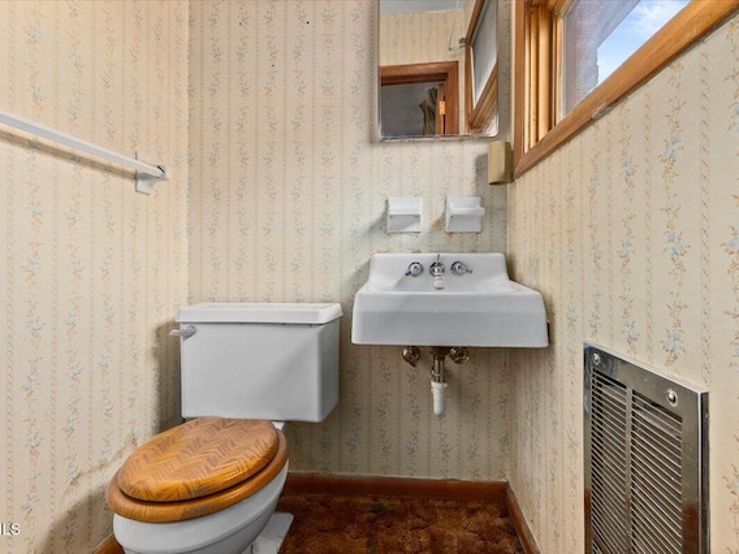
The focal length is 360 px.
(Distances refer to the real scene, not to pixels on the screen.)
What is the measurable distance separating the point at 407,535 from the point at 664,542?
798mm

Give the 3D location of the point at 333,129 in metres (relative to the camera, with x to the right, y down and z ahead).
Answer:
(-0.13, -0.53, 1.28)

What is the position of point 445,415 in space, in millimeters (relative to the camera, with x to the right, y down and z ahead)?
(271, 494, 1275)

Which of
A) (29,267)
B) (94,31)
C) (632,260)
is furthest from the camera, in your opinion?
(94,31)

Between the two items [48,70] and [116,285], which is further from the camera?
[116,285]

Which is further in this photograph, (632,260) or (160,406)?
(160,406)

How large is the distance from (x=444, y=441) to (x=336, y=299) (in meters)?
0.63

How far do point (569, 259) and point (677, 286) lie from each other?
0.32 meters

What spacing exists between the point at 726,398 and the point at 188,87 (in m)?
1.64

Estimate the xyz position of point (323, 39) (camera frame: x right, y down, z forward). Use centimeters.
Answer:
(-17, -85, 128)

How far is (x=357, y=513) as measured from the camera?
119 cm

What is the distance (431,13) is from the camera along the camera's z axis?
1259 millimetres

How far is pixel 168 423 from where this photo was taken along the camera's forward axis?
124 cm

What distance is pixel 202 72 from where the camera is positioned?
132 centimetres

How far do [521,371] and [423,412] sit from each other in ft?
1.22

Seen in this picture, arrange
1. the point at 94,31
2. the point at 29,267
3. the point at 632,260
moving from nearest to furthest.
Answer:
the point at 632,260 → the point at 29,267 → the point at 94,31

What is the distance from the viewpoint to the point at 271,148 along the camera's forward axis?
1.30m

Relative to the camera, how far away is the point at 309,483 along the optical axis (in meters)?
1.29

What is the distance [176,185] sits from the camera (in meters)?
1.27

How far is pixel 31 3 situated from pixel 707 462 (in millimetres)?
1440

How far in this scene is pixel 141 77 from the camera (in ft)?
3.61

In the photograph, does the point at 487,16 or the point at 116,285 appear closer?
the point at 116,285

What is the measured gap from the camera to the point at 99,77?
0.95 meters
